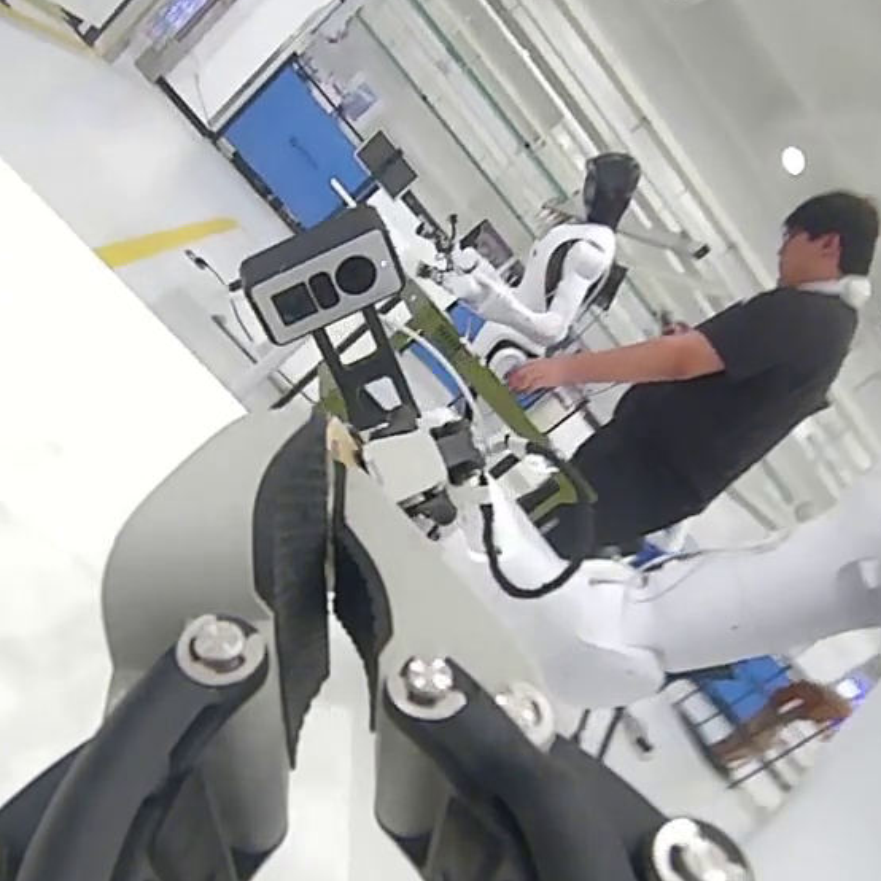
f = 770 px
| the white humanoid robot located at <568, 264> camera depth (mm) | 2581 |
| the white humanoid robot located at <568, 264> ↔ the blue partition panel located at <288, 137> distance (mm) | 3577 |
